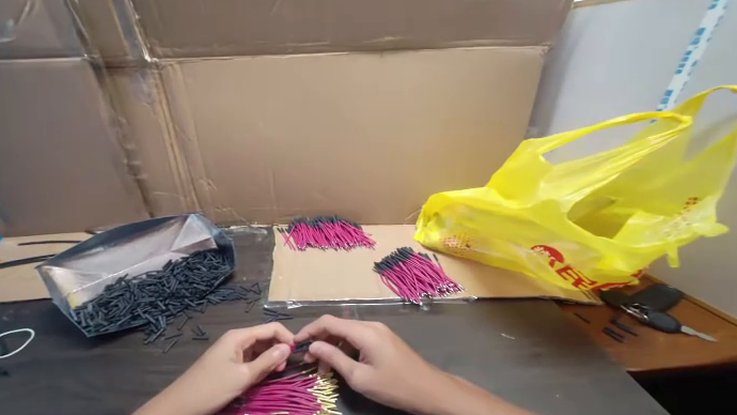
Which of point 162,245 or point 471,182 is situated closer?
point 162,245

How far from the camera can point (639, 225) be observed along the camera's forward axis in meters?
0.44

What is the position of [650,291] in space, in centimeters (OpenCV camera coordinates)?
(37.4, 14.5, 53.9)

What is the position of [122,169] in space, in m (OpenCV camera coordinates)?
(-0.417, -0.082, 0.514)

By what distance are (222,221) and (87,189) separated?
0.24m

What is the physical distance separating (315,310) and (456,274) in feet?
0.72

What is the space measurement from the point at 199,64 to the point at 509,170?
491 millimetres

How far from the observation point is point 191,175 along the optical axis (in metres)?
0.56

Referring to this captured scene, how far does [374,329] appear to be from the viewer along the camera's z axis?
351 millimetres

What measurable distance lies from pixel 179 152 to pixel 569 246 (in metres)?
0.58

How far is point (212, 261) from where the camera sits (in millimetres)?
503

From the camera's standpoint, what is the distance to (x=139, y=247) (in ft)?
1.53

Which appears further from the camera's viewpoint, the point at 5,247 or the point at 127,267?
the point at 5,247

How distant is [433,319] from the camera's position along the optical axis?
0.46 meters

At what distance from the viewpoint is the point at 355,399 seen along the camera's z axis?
362 mm

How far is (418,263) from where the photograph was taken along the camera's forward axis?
1.669 ft

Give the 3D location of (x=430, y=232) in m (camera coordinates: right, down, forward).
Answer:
(0.099, 0.052, 0.594)

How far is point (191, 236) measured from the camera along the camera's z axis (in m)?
0.51

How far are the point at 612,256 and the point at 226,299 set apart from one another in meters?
0.45

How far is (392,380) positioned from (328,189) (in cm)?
37.8
